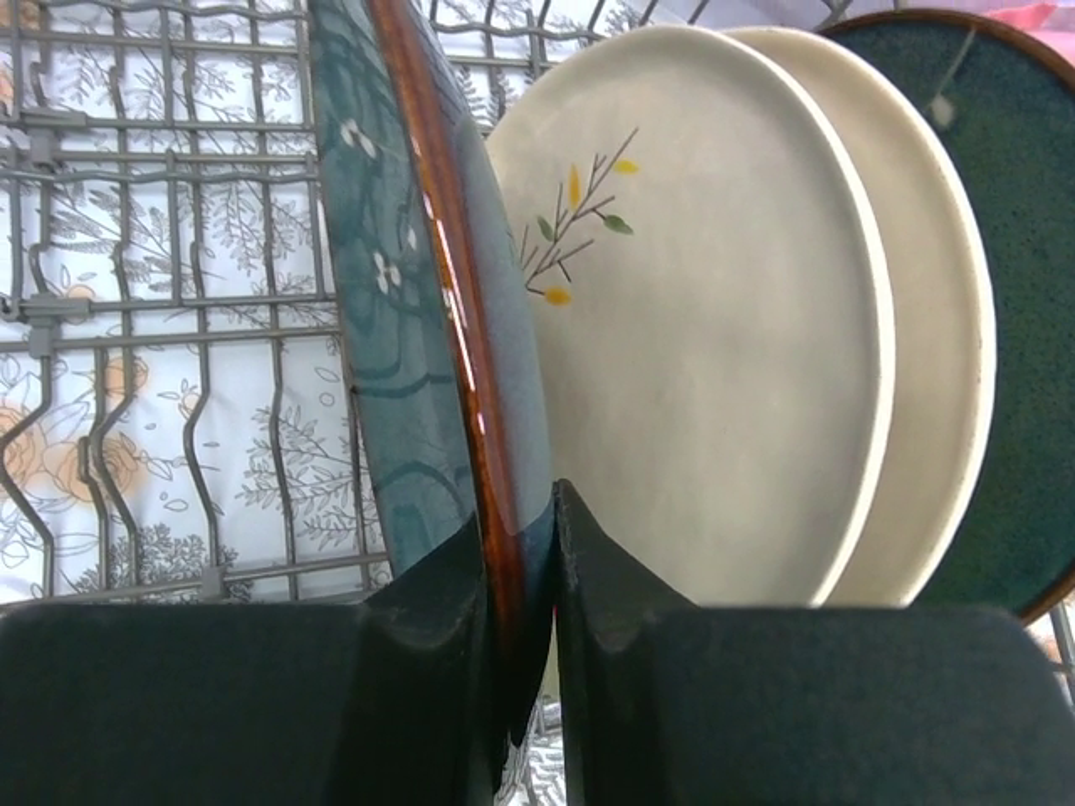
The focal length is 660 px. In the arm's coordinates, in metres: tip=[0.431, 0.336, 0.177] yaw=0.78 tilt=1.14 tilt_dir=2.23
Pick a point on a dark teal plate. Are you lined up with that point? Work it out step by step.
Dark teal plate: pixel (1001, 116)
Going straight down, the gripper lands at: (452, 535)
Error right in the picture ≈ 0.115 m
Error up in the picture ≈ 0.097 m
Picture right, in the arm's axes = (cos(yaw), sin(yaw)) = (cos(0.78), sin(0.78)) = (0.711, 0.703)
Picture up, in the arm's axes = (-sin(yaw), cos(yaw)) = (-0.703, 0.711)
Move = error right × picture right + error up × picture up = 0.115 × (0.711, 0.703) + 0.097 × (-0.703, 0.711) = (0.014, 0.150) m
Target = tip + move = (0.431, 0.336) + (0.014, 0.150) = (0.445, 0.486) m
Distance to move = √(0.014² + 0.150²) = 0.151 m
Lined up (within 0.02 m)? 0.151 ≥ 0.02, so no
